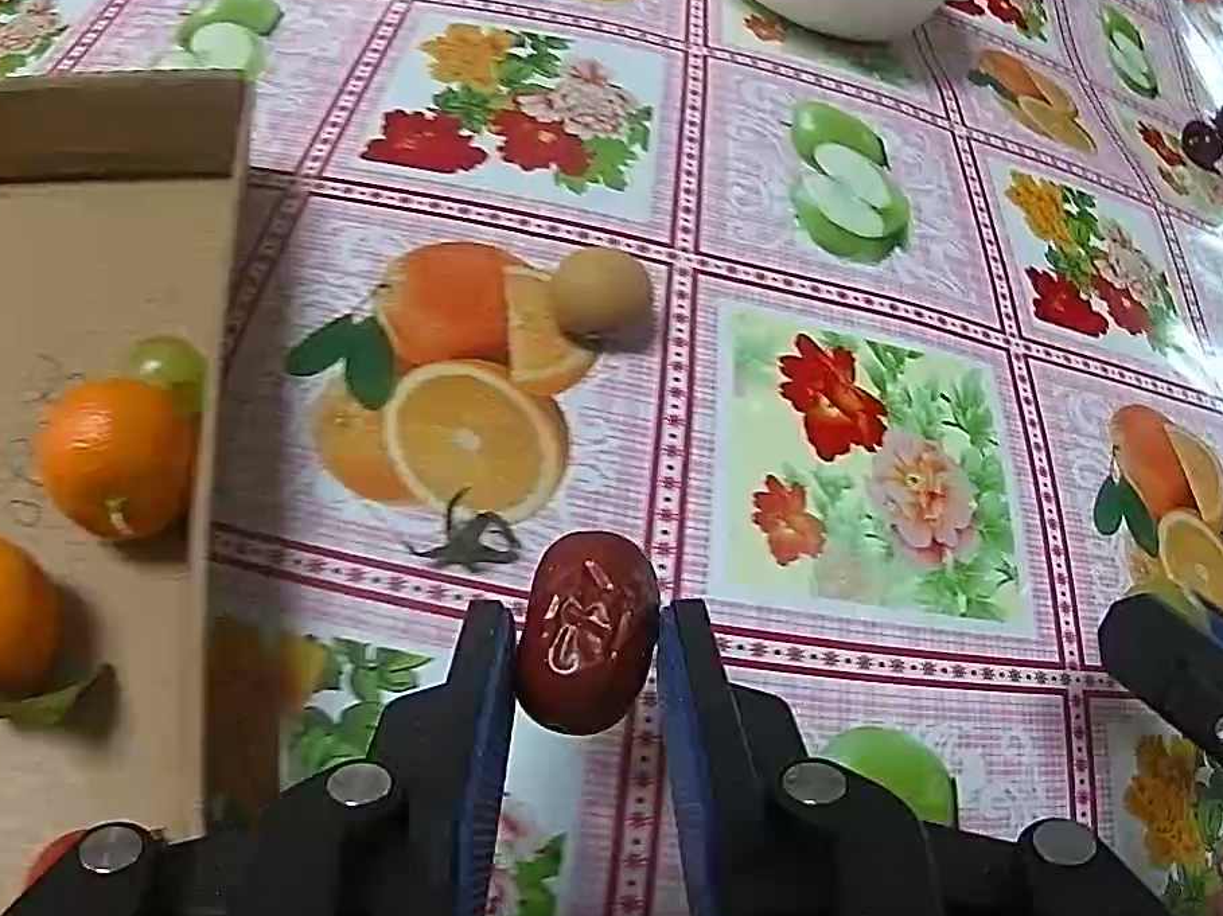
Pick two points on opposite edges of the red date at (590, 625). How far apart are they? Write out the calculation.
Actual size ≈ 3.1 cm
Endpoints: (568, 734), (610, 533)
Size in the image = √((610 - 568)² + (734 - 533)²) = 205 px
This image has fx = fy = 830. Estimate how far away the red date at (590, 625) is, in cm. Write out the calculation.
Depth = focal length × actual size / size in the image = 830 × 3.1 / 205 = 12.6 cm
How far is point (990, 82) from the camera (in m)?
0.365
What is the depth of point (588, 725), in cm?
11.6
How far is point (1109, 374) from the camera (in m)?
0.265
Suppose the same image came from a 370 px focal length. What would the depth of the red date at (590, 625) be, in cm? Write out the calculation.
Depth = focal length × actual size / size in the image = 370 × 3.1 / 205 = 5.6 cm
